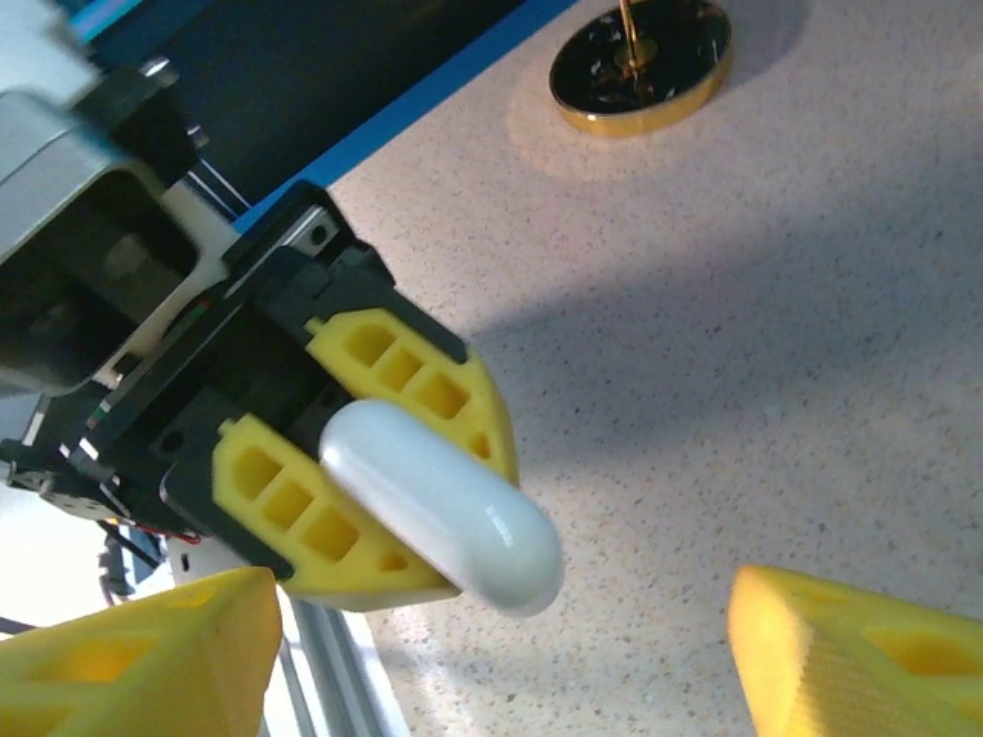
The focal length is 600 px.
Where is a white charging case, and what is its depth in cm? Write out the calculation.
Position in the image: (443, 512)
Edge pixels: (332, 419), (558, 592)
Size in the image = √((558 − 332)² + (592 − 419)²) = 285 px
Real size ≈ 5.7 cm
Depth = focal length × real size ÷ size in the image = 600 × 5.7 ÷ 285 = 12.0 cm
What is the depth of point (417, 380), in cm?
14.5
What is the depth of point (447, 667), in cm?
35.1
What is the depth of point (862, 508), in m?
0.313
